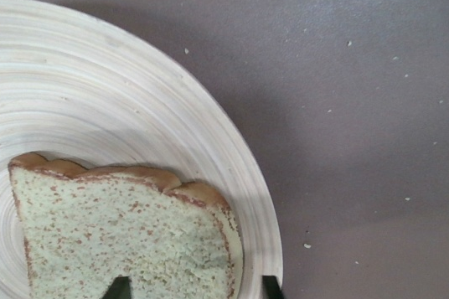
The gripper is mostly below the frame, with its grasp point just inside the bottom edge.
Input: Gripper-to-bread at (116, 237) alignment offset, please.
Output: left by 5 cm; up by 2 cm
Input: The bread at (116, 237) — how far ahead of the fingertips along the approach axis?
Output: 3 cm
